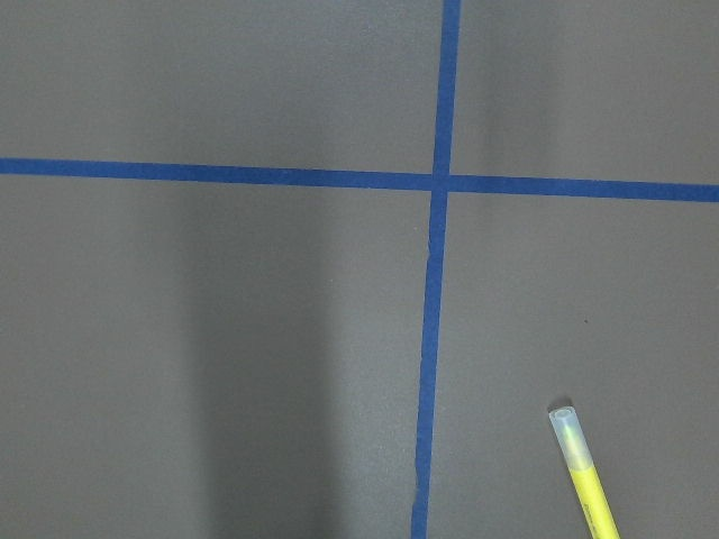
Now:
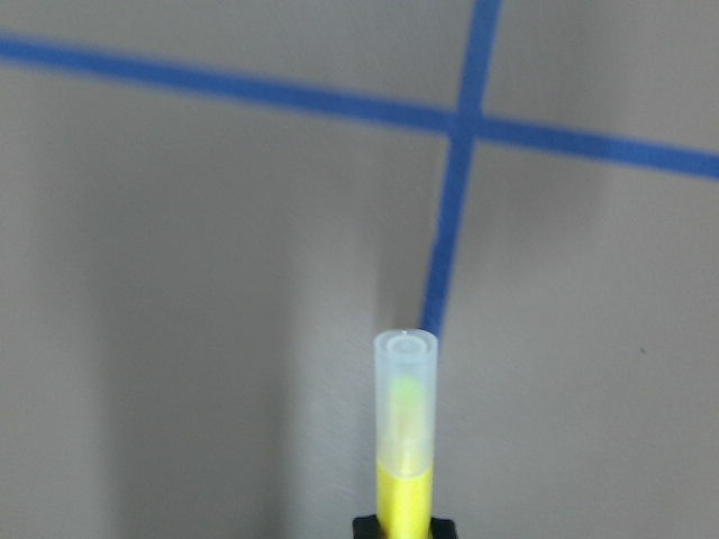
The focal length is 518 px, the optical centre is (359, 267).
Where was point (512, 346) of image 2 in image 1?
[492, 331]
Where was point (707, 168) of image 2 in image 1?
[609, 195]
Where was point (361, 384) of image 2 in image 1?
[388, 368]
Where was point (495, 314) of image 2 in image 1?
[477, 309]
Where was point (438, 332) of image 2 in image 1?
[439, 326]
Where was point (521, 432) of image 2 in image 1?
[508, 395]
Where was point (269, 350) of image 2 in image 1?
[321, 349]
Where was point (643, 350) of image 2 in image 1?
[587, 326]
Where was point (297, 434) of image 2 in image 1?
[345, 409]
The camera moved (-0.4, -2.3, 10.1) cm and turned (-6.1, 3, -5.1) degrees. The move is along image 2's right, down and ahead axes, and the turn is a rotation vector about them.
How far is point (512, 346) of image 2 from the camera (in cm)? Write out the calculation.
Same point in image 1: (492, 331)
Lens distortion: small
With the camera's turn undone = (492, 331) rotated by (6.1, -3, 5.1) degrees = (459, 285)
Parallax in y = 285 - 346 = -61 px
Pixels from centre = 285 - 267 = 18 px
Depth = (focal length · move down - pixels from centre · move ahead) / parallax = (518 · (-2.3) - 18 · 10.1) / (-61) = (-1191.4 - 181.8) / (-61) = -1373.2 / (-61) = 22.5 cm
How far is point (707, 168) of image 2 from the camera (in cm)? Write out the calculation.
Same point in image 1: (609, 195)
Lens distortion: small
With the camera's turn undone = (609, 195) rotated by (6.1, -3, 5.1) degrees = (588, 162)
Parallax in x = 588 - 707 = -119 px
Pixels from centre = 588 - 359 = 229 px
Depth = (focal length · move right - pixels from centre · move ahead) / parallax = (518 · (-0.4) - 229 · 10.1) / (-119) = (-207.2 - 2312.9) / (-119) = -2520.1 / (-119) = 21.2 cm
